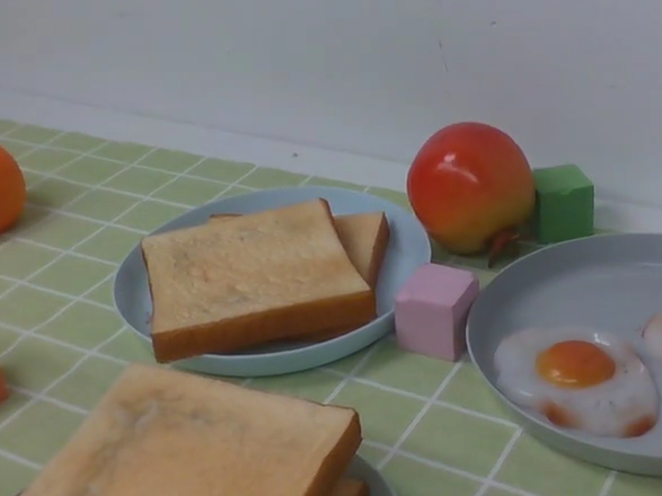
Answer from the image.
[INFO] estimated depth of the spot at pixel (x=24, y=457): 50.5 cm
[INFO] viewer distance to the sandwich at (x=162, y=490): 40.4 cm
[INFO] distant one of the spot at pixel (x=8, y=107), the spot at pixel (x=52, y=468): the spot at pixel (x=8, y=107)
